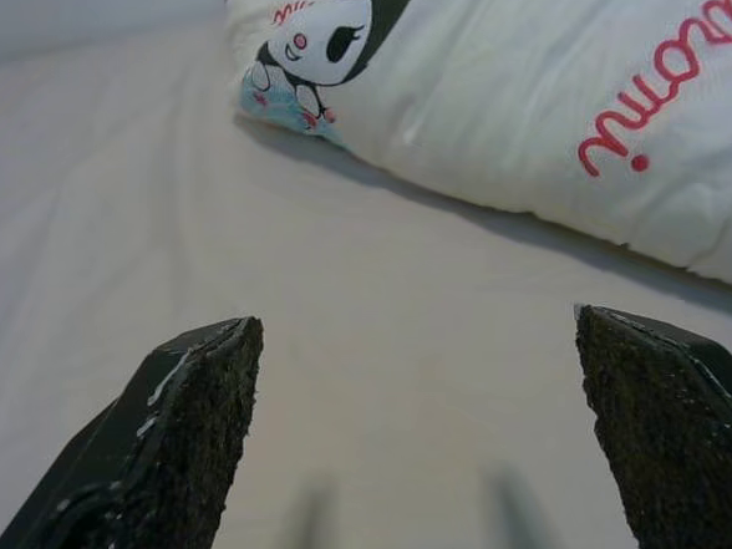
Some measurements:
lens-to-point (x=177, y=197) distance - 42.1 centimetres.
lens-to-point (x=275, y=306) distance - 31.2 centimetres.
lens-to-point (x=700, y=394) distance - 6.7 centimetres.
